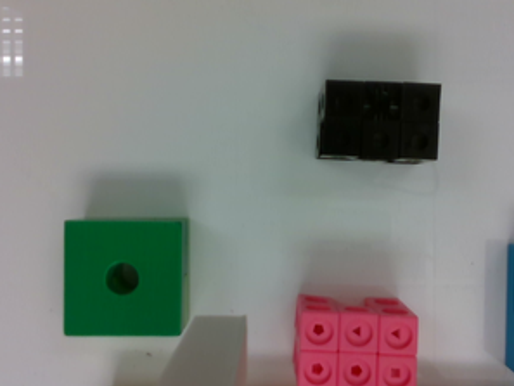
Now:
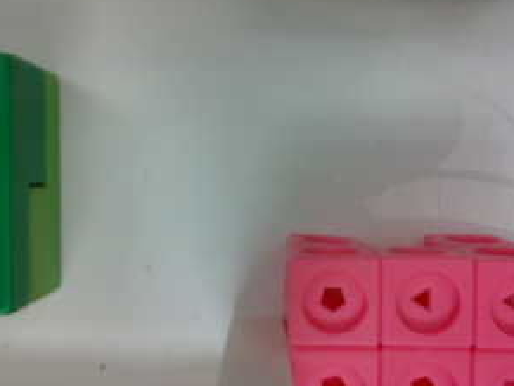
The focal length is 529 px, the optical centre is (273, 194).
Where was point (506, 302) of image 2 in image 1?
[392, 333]
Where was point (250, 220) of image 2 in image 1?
[280, 289]
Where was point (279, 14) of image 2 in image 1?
[296, 189]
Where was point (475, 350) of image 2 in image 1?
[378, 354]
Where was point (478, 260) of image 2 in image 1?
[381, 315]
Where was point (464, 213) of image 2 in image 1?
[386, 287]
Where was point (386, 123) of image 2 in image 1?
[348, 242]
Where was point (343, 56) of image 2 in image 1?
[327, 209]
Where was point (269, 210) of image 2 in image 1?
[290, 284]
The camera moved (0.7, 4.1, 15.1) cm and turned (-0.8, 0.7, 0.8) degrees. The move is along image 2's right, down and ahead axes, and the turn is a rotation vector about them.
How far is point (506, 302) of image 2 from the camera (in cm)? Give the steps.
Match in image 1: (392, 333)
Lens distortion: small
With the camera's turn undone = (392, 333) rotated by (0.8, -0.7, -0.8) degrees = (387, 323)
Disparity in x = 387 - 506 = -119 px
Pixels from centre = 387 - 273 = 114 px
Depth = (focal length * move right - pixels from centre * move ahead) / disparity = (529 * 0.7 - 114 * 15.1) / (-119) = (370.3 - 1721.4) / (-119) = -1351.1 / (-119) = 11.4 cm
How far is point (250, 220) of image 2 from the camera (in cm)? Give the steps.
Match in image 1: (280, 289)
Lens distortion: small
With the camera's turn undone = (280, 289) rotated by (0.8, -0.7, -0.8) degrees = (275, 281)
Disparity in y = 281 - 220 = 61 px
Pixels from centre = 281 - 194 = 87 px
Depth = (focal length * move down - pixels from centre * move ahead) / disparity = (529 * 4.1 - 87 * 15.1) / 61 = (2168.9 - 1313.7) / 61 = 855.2 / 61 = 14.0 cm
